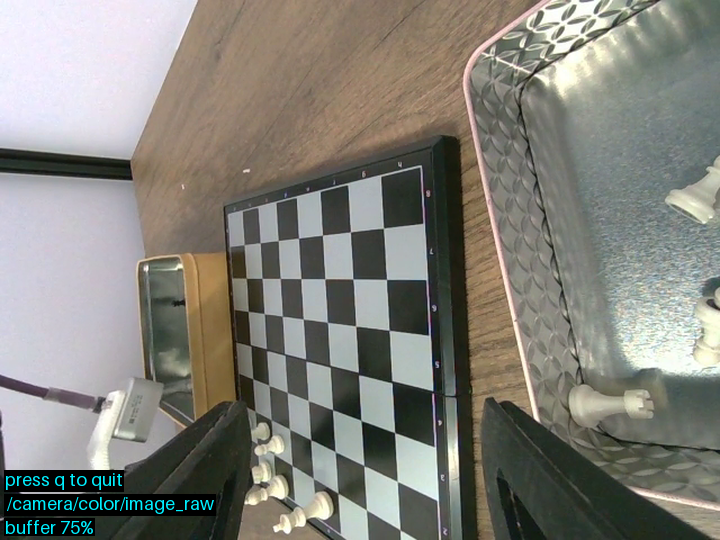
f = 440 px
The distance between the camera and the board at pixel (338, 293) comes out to 12.2 in.
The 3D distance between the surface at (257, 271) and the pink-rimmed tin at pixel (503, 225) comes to 10.6 in.
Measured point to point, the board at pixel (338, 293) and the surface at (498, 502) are 9.0 in apart.
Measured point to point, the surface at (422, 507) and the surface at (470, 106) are 8.9 in apart.
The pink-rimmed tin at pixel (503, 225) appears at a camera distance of 7.0 in.
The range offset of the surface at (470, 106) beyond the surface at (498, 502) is 3.7 in.
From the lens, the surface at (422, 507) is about 10.3 in away.
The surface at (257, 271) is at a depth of 15.7 in.
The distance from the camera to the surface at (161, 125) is 24.9 in.
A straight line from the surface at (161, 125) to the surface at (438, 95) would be 20.3 in long.
